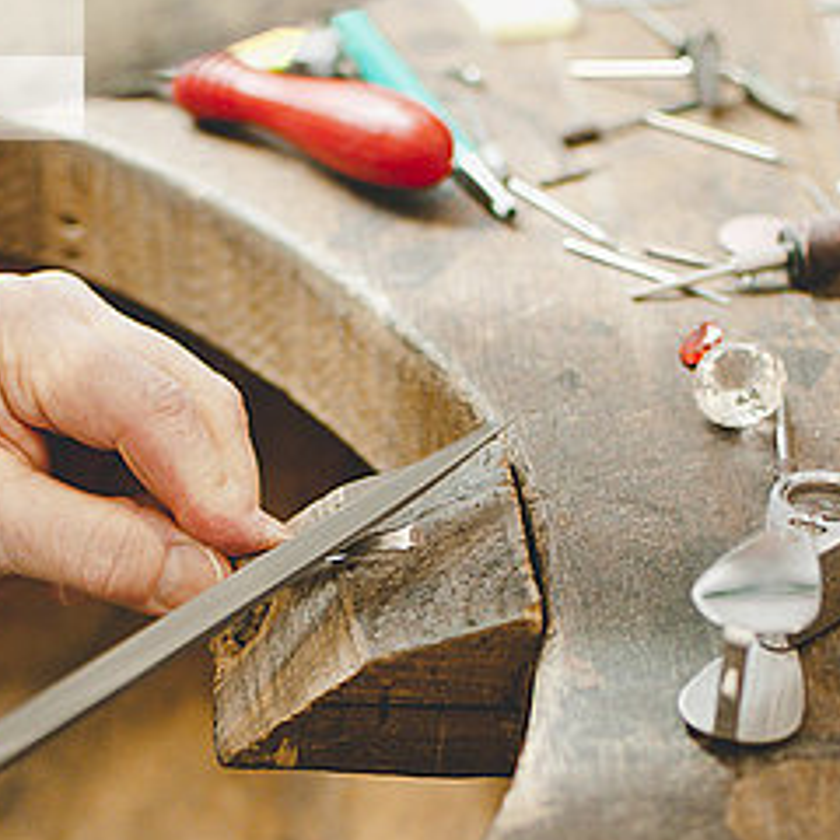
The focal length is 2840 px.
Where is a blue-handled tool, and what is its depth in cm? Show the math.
Position in the image: (411, 85)
Edges: (341, 12), (512, 218)
Size in pixels = sqrt((512 - 341)^2 + (218 - 12)^2) = 268 px
Actual size: about 7.6 cm
Distance = focal length * actual size / size in pixels = 2840 * 7.6 / 268 = 80.5 cm
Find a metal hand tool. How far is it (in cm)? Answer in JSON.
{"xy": [152, 642], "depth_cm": 58.3}
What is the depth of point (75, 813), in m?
0.862
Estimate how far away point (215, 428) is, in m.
0.641
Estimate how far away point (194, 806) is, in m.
0.869
